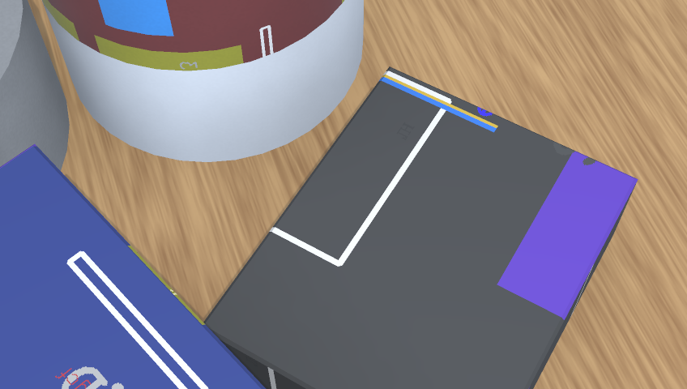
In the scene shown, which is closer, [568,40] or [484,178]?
[484,178]

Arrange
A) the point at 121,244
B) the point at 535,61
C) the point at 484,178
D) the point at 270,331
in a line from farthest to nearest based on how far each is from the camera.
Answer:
the point at 535,61 > the point at 484,178 > the point at 270,331 > the point at 121,244

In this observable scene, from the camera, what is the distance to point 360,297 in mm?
226

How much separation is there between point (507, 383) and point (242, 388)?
62mm

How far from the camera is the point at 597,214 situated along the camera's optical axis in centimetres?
23.7

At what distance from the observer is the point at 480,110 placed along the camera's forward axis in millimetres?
253

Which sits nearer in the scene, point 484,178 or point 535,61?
point 484,178

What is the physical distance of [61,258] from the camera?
197mm

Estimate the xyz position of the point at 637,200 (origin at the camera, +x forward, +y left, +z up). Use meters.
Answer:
(0.272, -0.079, -0.002)

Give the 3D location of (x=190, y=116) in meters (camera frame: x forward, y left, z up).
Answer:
(0.262, 0.040, 0.020)

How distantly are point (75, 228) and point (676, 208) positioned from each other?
0.159m

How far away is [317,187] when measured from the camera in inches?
9.49

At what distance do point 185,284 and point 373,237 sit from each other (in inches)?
2.20

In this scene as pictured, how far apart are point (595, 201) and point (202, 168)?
106mm

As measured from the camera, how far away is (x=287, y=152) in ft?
0.923

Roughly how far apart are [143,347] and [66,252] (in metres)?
0.026

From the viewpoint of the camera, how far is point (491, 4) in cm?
31.0

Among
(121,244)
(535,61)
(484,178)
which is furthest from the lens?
(535,61)

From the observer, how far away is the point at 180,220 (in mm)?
270

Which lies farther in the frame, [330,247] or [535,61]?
[535,61]

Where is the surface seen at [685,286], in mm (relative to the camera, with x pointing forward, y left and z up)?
(259, -88, -24)

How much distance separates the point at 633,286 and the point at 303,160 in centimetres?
9.4

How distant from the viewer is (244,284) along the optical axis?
0.227 m
